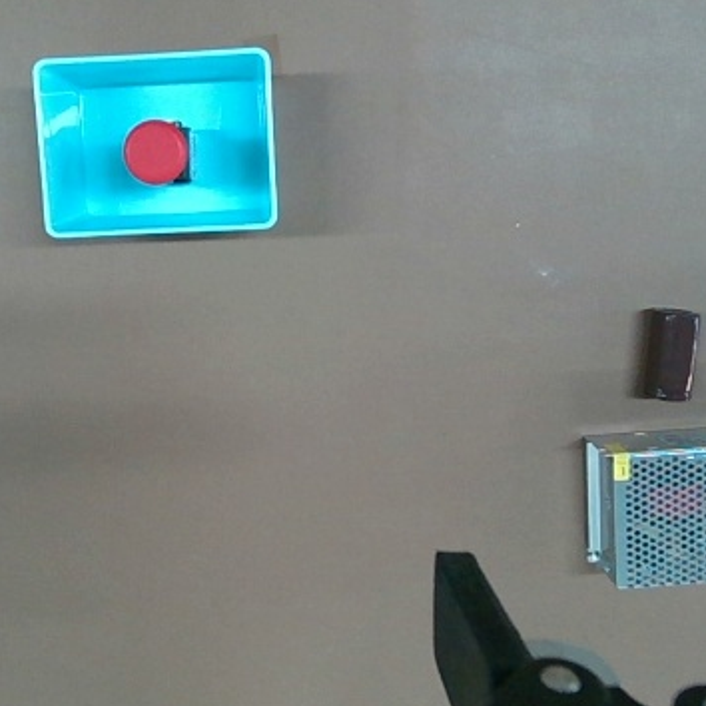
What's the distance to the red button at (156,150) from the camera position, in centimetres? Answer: Around 46.1 centimetres.
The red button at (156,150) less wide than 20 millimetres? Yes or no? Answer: no
